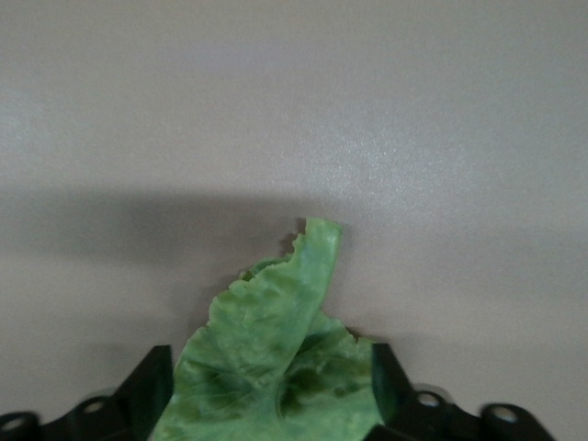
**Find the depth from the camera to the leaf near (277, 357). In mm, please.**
151 mm, roughly.

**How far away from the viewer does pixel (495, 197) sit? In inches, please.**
Looks like 6.2 in.

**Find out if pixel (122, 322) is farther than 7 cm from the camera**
yes

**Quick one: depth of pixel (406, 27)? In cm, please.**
That's 15.1 cm.

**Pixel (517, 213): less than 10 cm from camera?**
no

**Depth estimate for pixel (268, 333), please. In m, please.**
Approximately 0.149 m.

